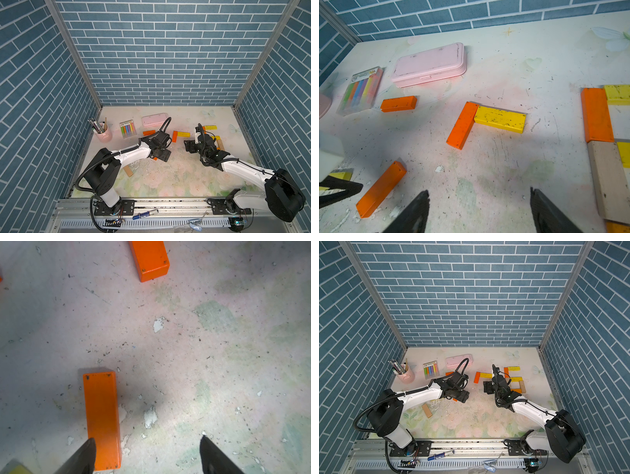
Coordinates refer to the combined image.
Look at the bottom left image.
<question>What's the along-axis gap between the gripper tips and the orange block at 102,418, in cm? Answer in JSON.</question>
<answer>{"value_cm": 2.2}</answer>
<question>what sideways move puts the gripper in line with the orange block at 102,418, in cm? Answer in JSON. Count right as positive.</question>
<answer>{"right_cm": -4.0}</answer>
